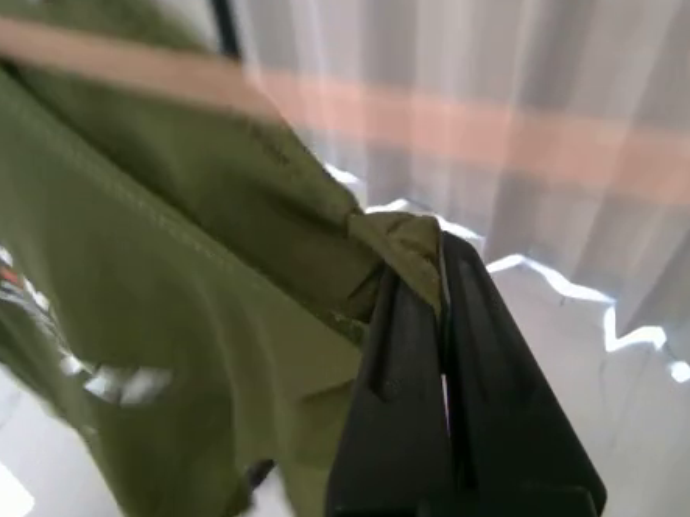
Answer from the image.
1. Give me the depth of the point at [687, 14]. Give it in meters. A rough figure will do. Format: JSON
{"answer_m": 0.8}
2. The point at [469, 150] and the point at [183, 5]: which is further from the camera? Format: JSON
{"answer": "point at [183, 5]"}
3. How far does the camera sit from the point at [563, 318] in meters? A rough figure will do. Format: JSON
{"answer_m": 1.3}
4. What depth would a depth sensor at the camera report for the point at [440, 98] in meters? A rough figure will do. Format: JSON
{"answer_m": 1.2}
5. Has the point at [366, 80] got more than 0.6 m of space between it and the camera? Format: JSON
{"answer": true}
